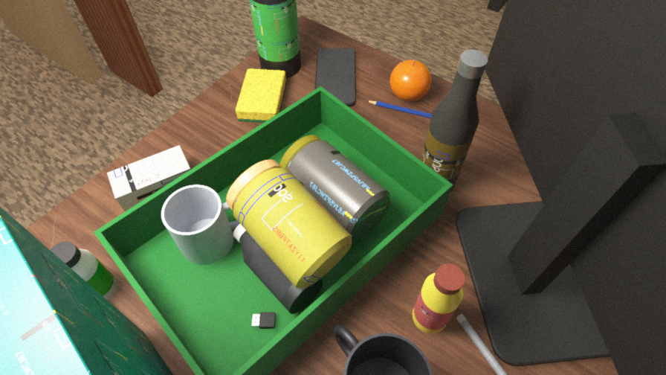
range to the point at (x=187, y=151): 72 cm
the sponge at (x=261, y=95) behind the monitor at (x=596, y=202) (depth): 35 cm
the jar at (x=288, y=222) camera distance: 48 cm
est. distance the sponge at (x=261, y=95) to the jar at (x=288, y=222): 34 cm
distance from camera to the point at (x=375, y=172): 69 cm
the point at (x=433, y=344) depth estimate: 55 cm
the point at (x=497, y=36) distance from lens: 64 cm
